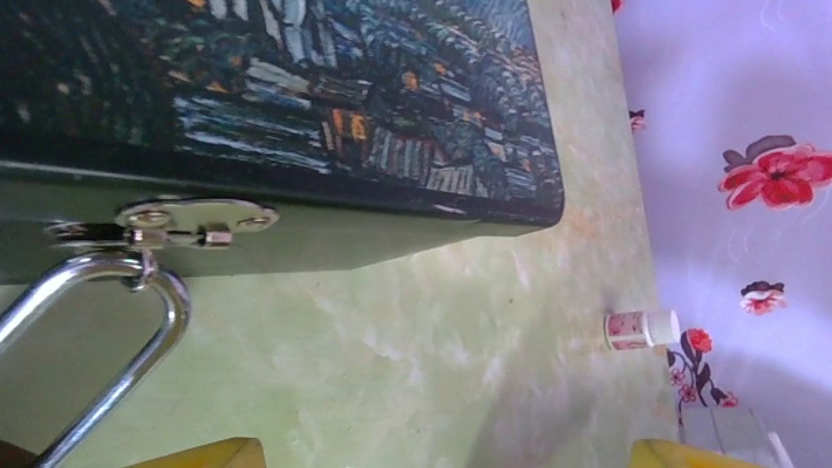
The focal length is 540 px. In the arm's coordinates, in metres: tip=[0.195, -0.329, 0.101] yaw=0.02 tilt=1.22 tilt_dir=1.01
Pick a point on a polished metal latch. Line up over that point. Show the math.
Polished metal latch: pixel (159, 223)
Where the gripper would land: (171, 445)
Offset right in the image ≈ -0.051 m
Offset up in the image ≈ 0.023 m
Image right, in the arm's axes = (cos(yaw), sin(yaw)) = (cos(0.02), sin(0.02)) = (1.000, 0.020)
Image up, in the arm's axes = (-sin(yaw), cos(yaw)) = (-0.020, 1.000)
Move = offset right × image right + offset up × image up = -0.051 × (1.000, 0.020) + 0.023 × (-0.020, 1.000) = (-0.051, 0.022) m
Target = tip + move = (0.195, -0.329) + (-0.051, 0.022) = (0.144, -0.307) m
Distance to move = √((-0.051)² + 0.022²) = 0.056 m
Lined up to begin with (within 0.02 m)? 0.056 ≥ 0.02, so no
